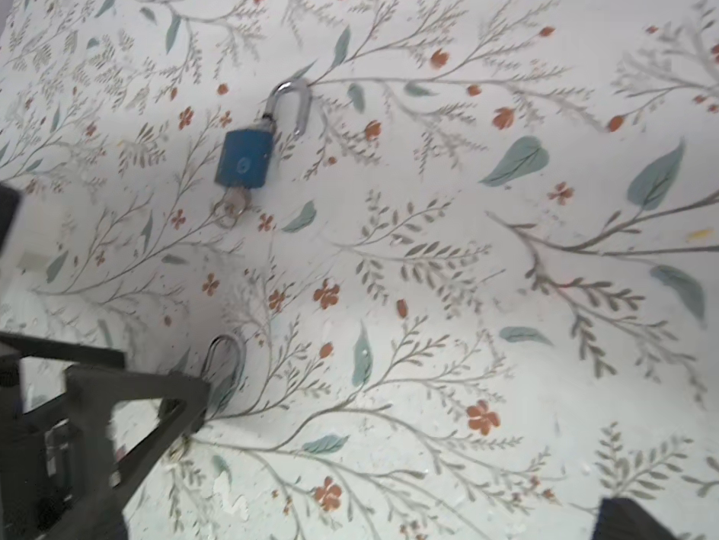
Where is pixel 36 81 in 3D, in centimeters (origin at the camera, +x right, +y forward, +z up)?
(-34.6, 53.7, 19.0)

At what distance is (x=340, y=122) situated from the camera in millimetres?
313

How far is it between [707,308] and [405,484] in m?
0.15

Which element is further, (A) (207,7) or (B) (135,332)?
(A) (207,7)

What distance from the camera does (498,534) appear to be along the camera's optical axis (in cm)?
22.1

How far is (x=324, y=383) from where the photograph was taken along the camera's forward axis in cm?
27.9

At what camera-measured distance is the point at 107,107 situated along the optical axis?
17.93 inches

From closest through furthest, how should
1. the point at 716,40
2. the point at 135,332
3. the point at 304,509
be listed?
the point at 716,40 → the point at 304,509 → the point at 135,332

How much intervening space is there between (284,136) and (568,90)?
0.18 metres

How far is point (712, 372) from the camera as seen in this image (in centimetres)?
19.5

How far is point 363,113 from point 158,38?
0.803 feet

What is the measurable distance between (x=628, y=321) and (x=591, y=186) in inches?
2.30

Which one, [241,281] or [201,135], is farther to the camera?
[201,135]

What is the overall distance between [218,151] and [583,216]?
0.25 metres

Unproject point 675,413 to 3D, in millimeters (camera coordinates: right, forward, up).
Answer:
(121, 198, -50)

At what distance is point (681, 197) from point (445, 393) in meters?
0.13

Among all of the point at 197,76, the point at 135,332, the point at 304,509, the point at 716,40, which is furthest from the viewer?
the point at 197,76

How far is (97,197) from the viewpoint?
42.9 centimetres

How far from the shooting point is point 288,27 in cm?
35.6

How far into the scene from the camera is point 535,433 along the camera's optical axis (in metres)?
0.22

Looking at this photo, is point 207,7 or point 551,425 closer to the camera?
point 551,425

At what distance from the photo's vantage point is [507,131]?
0.837 feet

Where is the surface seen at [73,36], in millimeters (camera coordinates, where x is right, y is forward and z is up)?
(-297, 519, 228)
